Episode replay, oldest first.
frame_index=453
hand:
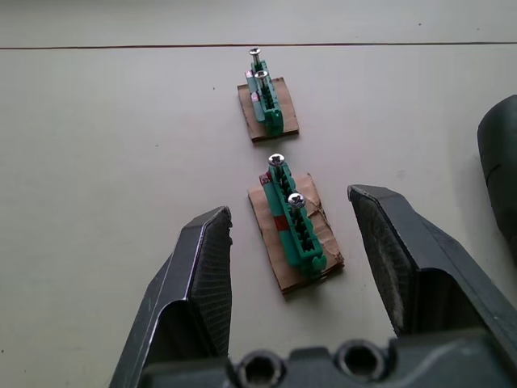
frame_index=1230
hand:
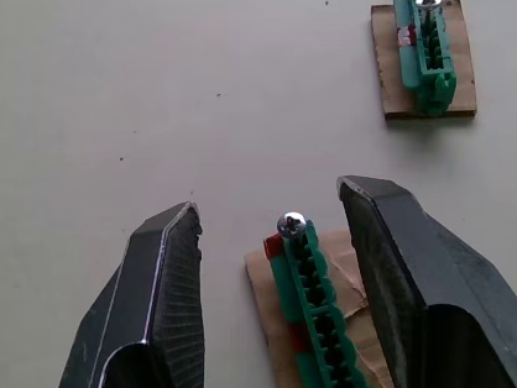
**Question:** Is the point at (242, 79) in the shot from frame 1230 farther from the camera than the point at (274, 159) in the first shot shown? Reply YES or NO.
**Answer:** YES

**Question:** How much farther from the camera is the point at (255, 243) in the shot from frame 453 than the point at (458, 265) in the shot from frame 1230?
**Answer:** 73mm

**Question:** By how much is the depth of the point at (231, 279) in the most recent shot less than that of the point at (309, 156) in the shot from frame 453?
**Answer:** 27mm

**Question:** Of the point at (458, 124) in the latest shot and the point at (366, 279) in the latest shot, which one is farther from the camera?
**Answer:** the point at (458, 124) in the latest shot

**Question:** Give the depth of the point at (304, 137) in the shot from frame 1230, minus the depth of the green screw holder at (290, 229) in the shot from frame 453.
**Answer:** 27mm

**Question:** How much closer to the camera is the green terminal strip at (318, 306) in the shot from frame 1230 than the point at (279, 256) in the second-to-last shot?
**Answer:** 22mm

